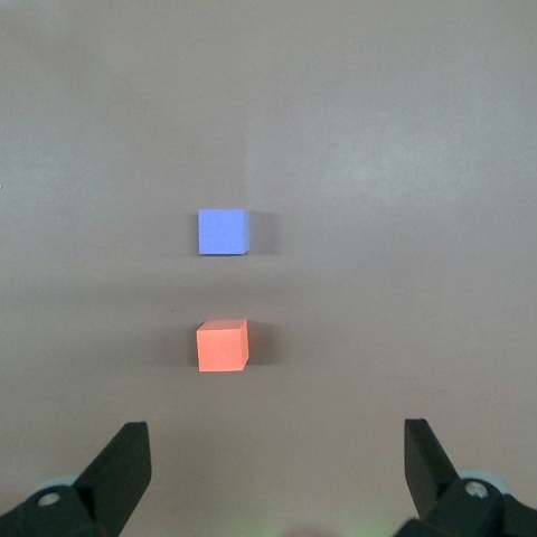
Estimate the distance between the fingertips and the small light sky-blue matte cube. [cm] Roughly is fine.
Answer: 45
